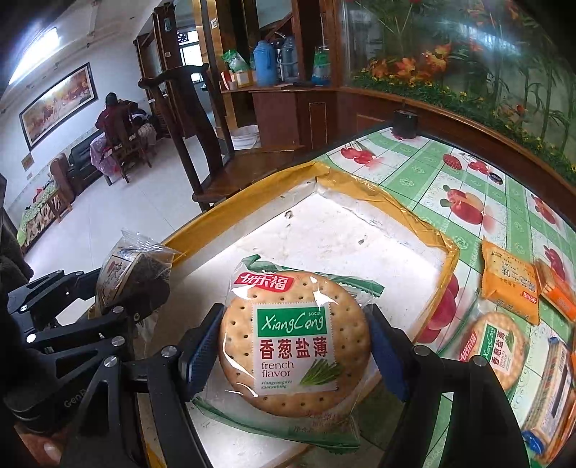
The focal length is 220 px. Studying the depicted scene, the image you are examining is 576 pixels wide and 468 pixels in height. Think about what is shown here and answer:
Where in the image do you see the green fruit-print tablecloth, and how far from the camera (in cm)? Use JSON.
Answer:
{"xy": [450, 173], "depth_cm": 30.3}

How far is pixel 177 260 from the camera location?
186mm

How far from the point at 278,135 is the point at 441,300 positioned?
149.5 cm

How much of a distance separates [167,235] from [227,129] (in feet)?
2.926

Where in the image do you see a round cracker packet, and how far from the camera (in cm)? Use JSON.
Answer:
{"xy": [295, 342], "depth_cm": 9.3}

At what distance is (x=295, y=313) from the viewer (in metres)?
0.100

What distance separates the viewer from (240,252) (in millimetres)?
217

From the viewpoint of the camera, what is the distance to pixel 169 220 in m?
1.524

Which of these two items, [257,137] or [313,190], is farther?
[257,137]

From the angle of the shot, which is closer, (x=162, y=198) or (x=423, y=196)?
(x=423, y=196)

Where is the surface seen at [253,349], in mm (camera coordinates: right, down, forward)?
(-17, 45, 90)

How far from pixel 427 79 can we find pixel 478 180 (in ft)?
2.928

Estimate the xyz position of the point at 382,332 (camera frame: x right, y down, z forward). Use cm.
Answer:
(3.9, 3.7, 8.6)

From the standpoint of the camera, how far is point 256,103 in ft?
4.303

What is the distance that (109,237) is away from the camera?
1.513 meters

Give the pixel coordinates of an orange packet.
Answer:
[511, 281]

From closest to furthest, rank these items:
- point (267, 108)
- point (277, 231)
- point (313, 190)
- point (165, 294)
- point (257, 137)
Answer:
point (165, 294) < point (277, 231) < point (313, 190) < point (267, 108) < point (257, 137)

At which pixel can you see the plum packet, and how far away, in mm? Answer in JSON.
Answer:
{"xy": [133, 277], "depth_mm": 110}

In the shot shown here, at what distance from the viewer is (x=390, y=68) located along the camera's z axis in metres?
0.794

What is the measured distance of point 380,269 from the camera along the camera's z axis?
189mm

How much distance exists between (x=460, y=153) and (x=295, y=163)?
37.8 centimetres
